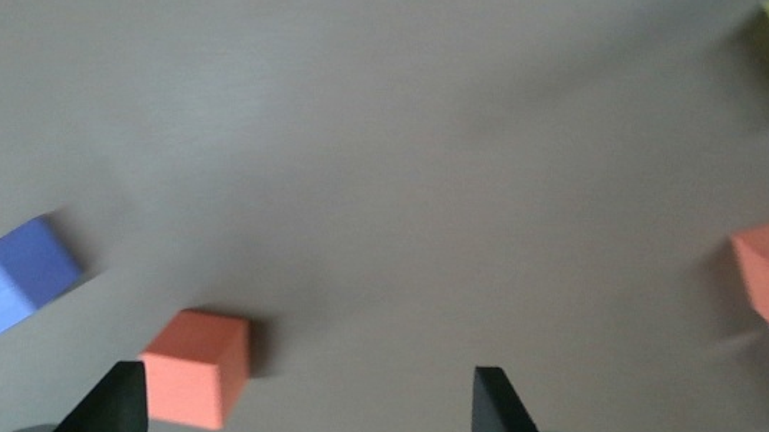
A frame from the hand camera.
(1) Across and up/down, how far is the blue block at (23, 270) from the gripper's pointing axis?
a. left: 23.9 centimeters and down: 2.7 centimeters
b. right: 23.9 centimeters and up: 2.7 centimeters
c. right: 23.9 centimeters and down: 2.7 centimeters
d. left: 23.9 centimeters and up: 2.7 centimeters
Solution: a
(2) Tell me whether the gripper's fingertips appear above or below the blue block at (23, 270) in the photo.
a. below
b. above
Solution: a
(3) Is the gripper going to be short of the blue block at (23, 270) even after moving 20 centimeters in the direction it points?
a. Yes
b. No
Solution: a
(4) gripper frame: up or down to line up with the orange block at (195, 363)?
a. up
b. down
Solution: b
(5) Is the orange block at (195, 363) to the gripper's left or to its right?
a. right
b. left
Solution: b
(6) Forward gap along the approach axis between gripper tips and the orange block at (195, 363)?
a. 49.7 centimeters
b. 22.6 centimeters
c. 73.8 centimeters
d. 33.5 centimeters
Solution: b
